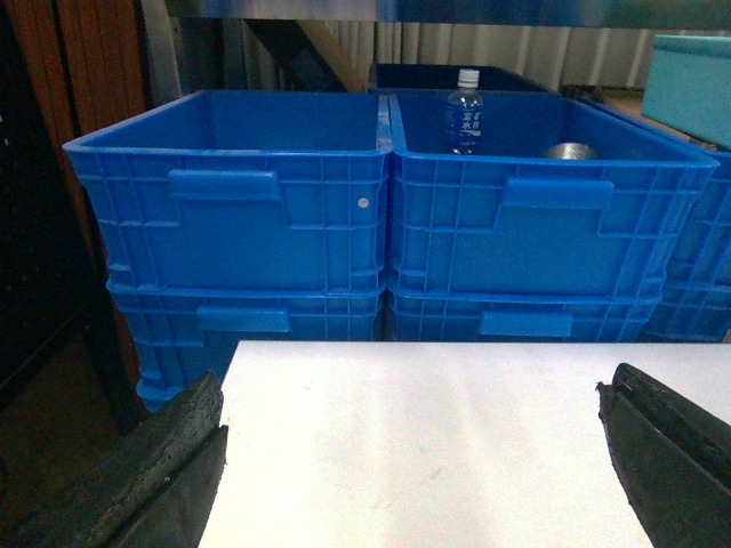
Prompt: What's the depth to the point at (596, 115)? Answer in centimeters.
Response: About 69.2 centimeters.

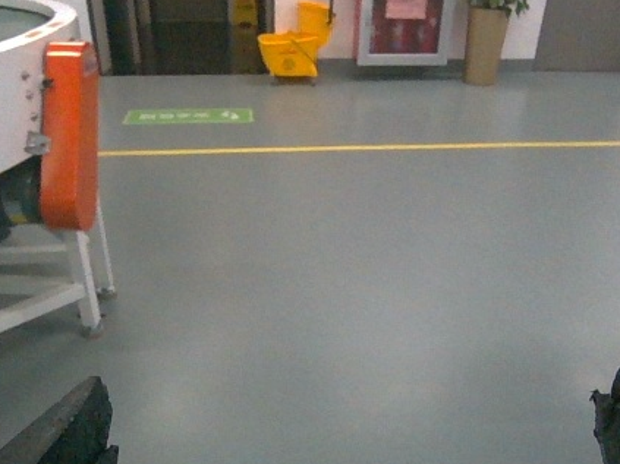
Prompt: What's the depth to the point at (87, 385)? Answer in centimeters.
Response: About 9.1 centimeters.

